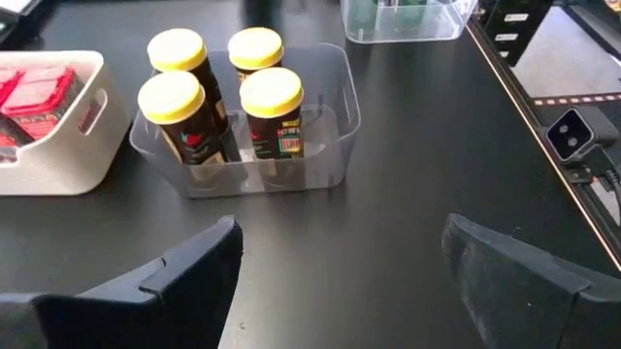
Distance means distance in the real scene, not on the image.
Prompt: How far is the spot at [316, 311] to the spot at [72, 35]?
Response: 59.9 cm.

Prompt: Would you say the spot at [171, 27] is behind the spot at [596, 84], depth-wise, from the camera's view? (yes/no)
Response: No.

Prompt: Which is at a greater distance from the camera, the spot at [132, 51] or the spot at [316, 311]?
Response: The spot at [132, 51].

